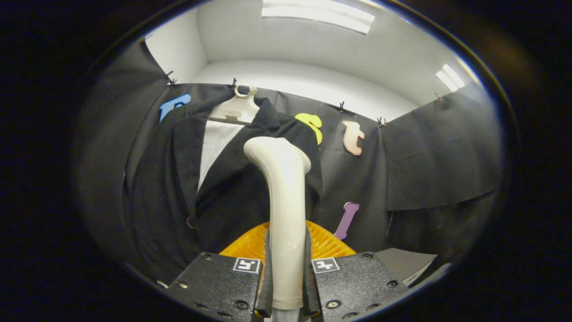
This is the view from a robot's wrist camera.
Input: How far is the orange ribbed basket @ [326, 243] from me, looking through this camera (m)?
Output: 0.09 meters.
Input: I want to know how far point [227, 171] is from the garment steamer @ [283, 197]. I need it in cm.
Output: 14 centimeters.
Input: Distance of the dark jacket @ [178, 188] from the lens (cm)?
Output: 19 centimeters.
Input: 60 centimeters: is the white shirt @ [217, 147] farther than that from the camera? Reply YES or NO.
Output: NO.
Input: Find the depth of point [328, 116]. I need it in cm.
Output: 91 centimeters.
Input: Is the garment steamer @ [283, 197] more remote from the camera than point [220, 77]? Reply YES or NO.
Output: NO.
